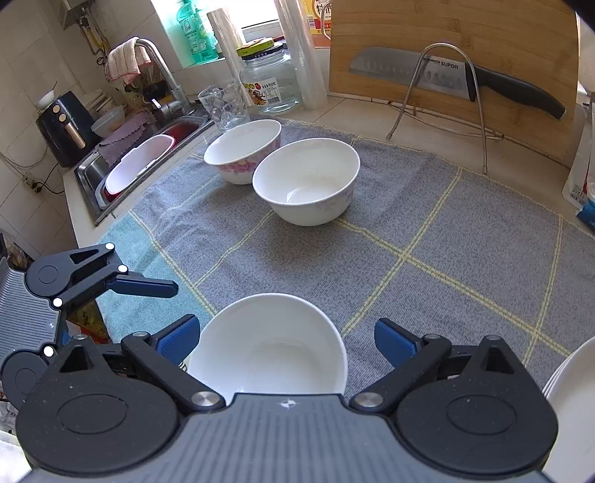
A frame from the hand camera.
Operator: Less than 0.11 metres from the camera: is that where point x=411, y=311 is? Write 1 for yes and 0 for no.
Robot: 0
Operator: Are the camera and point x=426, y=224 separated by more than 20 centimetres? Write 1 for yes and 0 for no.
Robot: 1
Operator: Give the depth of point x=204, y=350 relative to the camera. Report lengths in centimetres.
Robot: 17.2
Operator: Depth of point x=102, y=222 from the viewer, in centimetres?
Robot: 45.2
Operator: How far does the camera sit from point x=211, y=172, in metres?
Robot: 0.417
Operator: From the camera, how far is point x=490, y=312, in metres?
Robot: 0.184
